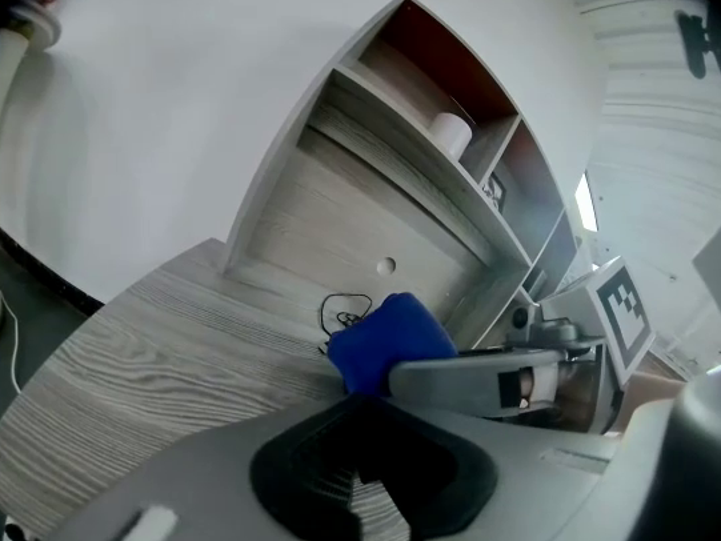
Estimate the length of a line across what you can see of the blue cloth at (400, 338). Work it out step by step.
Real span ≈ 7.7 cm
Edges: (341, 373), (434, 319)
Apparent span = √((434 − 341)² + (373 − 319)²) = 108 px
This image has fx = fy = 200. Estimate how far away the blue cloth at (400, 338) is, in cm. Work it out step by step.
Distance = focal length × real span / apparent span = 200 × 7.7 / 108 = 14.3 cm
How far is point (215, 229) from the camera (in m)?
0.348
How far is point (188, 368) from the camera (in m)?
0.126
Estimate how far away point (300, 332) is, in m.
0.260
